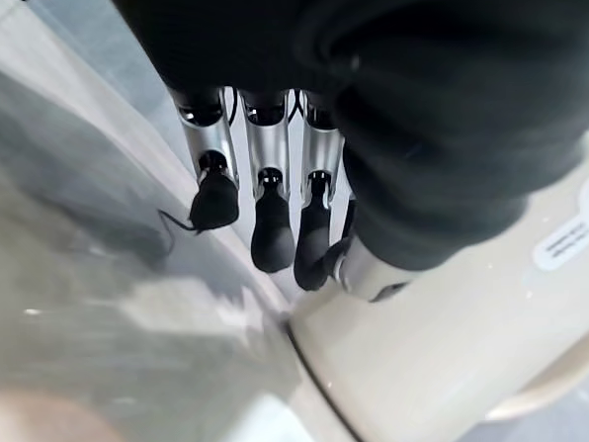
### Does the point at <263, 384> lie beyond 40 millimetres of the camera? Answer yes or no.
yes

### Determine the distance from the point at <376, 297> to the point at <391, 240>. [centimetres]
4 centimetres

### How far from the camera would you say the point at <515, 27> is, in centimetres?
4 centimetres

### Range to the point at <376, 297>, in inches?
4 inches

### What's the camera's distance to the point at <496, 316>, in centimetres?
12 centimetres

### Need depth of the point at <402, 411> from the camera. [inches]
5 inches

